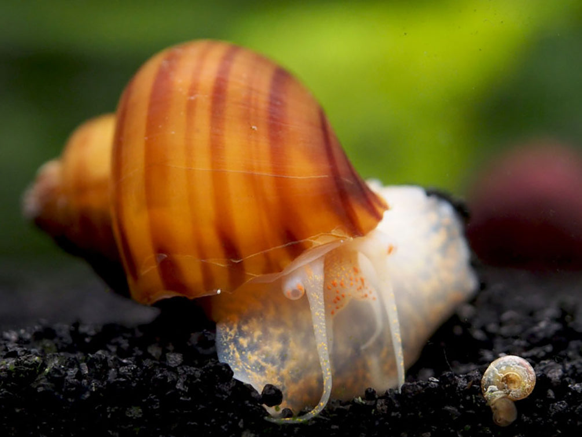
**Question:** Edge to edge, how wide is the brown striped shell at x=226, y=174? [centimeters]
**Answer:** 2.1 cm

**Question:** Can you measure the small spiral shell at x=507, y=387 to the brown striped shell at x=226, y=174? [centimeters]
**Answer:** 2.5 cm

